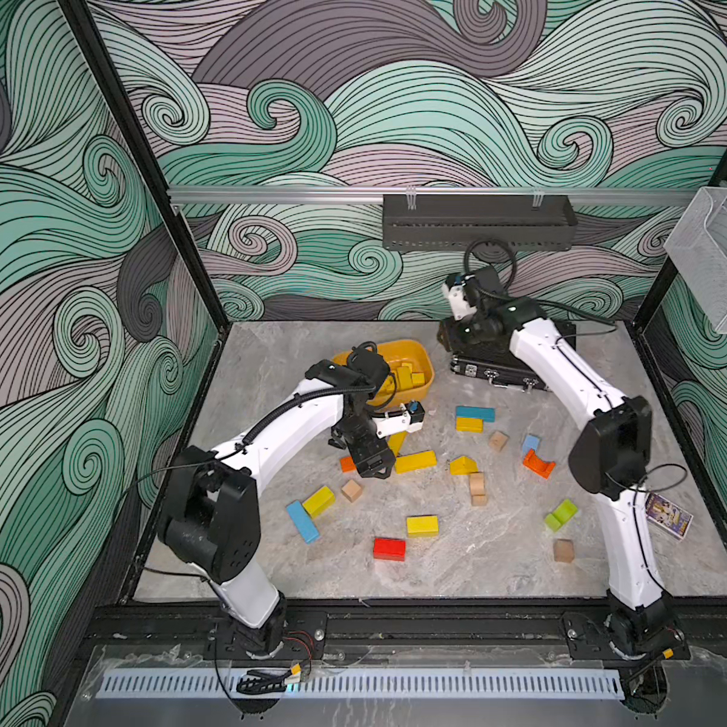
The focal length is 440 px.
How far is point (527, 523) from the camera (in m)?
0.88
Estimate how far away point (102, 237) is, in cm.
79.7
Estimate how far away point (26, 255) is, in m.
0.64
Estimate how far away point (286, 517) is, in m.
0.88
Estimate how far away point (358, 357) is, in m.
0.72
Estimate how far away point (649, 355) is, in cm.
123.0
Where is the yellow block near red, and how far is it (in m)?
(420, 526), 0.855 m
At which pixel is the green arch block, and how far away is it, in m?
(566, 510), 0.869 m
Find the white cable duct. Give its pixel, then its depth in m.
(210, 681), 0.713 m
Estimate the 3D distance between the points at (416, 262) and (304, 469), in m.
0.57
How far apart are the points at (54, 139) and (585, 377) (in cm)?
88.9
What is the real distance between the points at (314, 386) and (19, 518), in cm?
46.8
